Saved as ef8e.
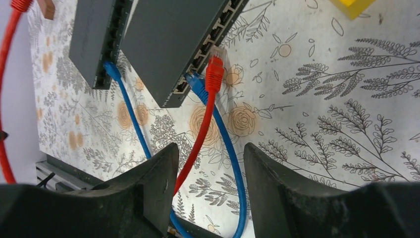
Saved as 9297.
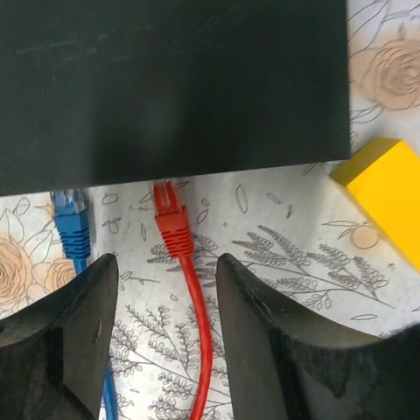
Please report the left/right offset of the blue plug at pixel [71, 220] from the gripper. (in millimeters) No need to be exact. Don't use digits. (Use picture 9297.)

left: forty-one millimetres

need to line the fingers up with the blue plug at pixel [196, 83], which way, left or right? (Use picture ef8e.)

left

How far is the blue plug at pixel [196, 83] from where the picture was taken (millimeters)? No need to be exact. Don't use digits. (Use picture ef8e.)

one hundred eighty-nine millimetres

